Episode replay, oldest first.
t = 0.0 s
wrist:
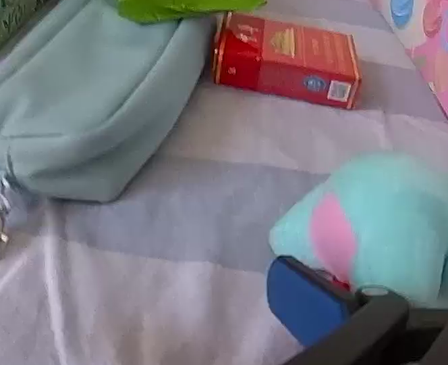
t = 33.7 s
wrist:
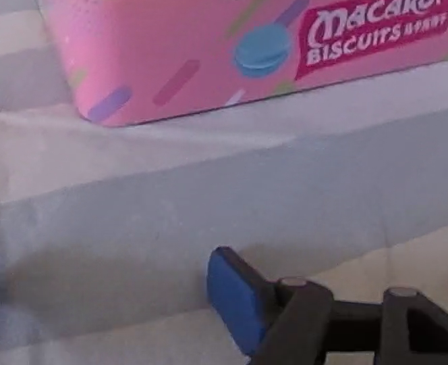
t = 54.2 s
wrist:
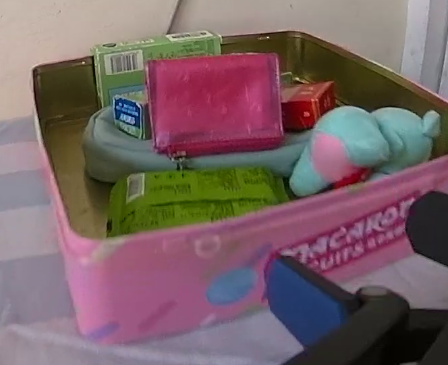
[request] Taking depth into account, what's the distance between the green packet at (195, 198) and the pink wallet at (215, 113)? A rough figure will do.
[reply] 7 centimetres
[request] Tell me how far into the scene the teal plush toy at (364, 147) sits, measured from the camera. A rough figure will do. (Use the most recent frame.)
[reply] 31 centimetres
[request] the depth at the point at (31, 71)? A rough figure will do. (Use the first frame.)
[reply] 20 centimetres
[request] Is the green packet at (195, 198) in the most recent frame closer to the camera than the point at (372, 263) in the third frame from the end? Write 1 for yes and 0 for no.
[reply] 0
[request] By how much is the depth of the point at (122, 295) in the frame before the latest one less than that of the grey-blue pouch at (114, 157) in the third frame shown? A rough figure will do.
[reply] 20 centimetres
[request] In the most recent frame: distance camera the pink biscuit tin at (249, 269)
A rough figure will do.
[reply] 25 centimetres
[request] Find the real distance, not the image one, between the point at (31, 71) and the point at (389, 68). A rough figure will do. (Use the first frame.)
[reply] 24 centimetres
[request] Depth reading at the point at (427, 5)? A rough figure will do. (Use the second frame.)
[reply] 24 centimetres
